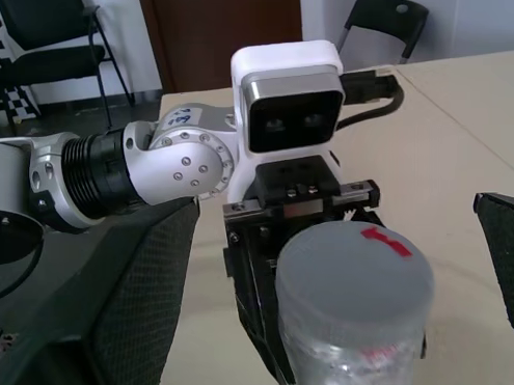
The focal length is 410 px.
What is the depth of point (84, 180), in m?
0.249
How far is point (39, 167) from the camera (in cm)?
24.5
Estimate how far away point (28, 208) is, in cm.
24.6
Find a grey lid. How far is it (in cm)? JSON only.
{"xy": [353, 280], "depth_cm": 10.6}
